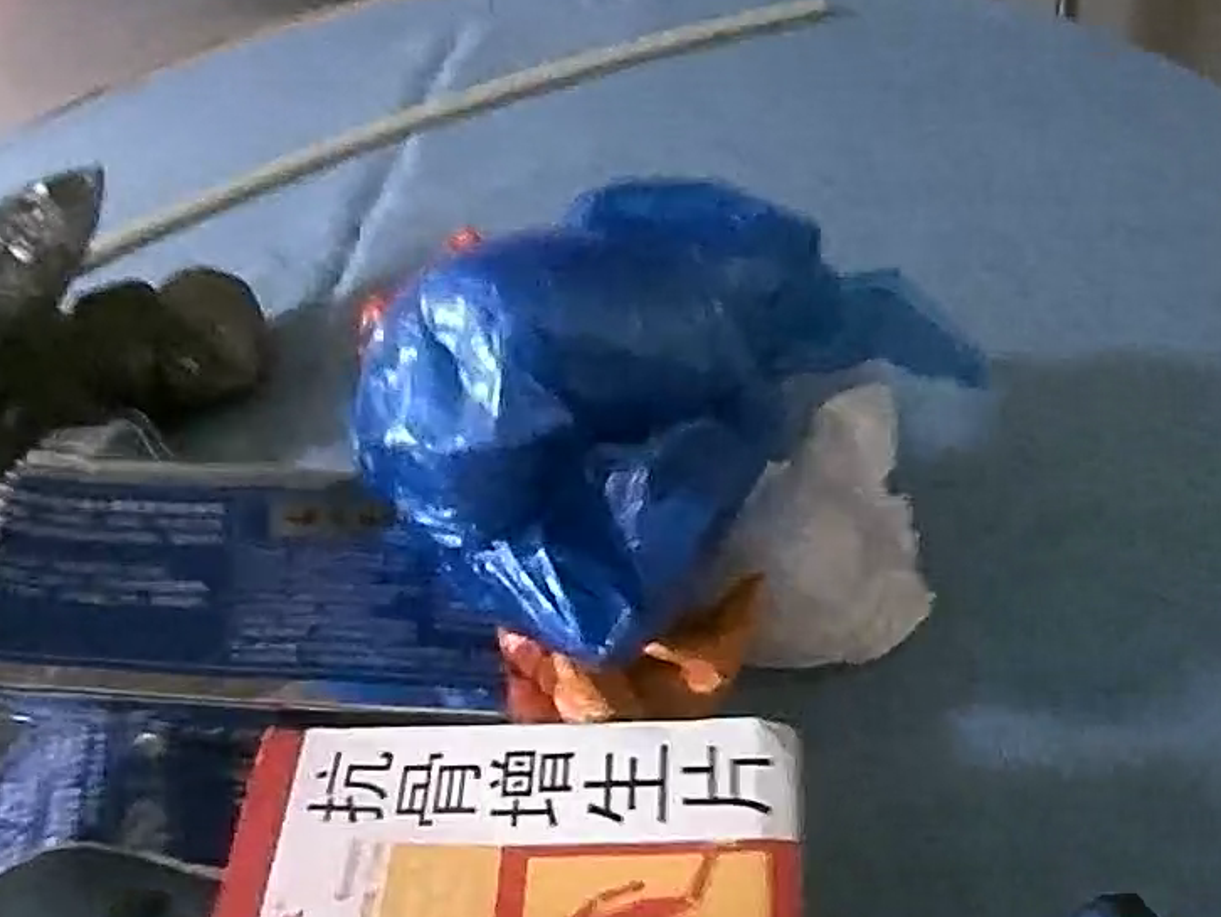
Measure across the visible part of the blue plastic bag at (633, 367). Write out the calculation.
Physical size ~ 5.5 cm
Endpoints: (528, 233), (741, 505)
Size in the image = sqrt((741 - 528)**2 + (505 - 233)**2) = 345 px
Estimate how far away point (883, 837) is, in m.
0.18
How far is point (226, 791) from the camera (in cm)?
17.6
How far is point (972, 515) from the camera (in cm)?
23.1
